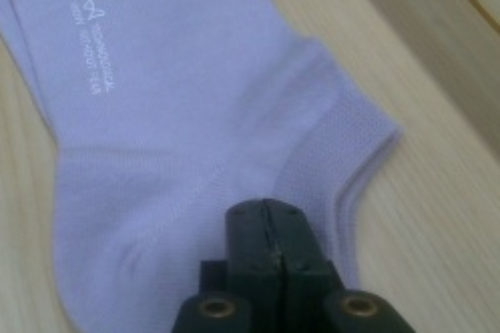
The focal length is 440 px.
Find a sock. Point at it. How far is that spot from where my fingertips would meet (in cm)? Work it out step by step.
Where the fingertips would meet: at (254, 232), depth ≈ 11.2 cm
Sock: at (179, 135), depth ≈ 12.0 cm
Ahead = object depth − fingertip depth = 12.0 − 11.2 = 0.8 cm
Right of the fingertips ≈ -2.0 cm
Down from the fingertips ≈ -2.6 cm
Total distance = √(ahead² + right² + down²) = √(0.8² + (-2.0)² + (-2.6)²) = 3.4 cm
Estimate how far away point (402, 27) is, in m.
0.148
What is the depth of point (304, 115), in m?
0.118
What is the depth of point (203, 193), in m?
0.106
